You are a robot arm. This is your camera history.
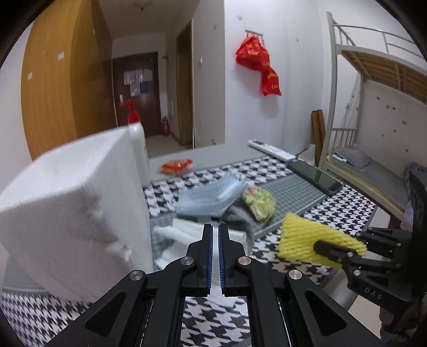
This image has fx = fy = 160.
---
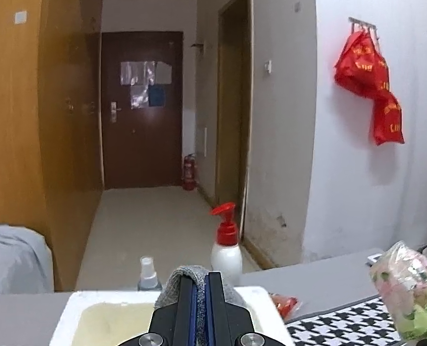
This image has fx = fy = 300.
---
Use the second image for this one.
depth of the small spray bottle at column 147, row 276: 0.4m.
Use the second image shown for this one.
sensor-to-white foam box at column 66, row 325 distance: 0.2m.
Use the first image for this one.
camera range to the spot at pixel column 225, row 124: 1.4m.
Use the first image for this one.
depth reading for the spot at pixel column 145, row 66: 2.7m.
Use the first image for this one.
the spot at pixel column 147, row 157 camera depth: 0.4m.
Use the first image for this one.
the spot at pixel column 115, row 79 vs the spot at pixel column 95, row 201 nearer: The spot at pixel column 95, row 201.
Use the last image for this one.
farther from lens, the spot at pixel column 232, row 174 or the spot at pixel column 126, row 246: The spot at pixel column 232, row 174.
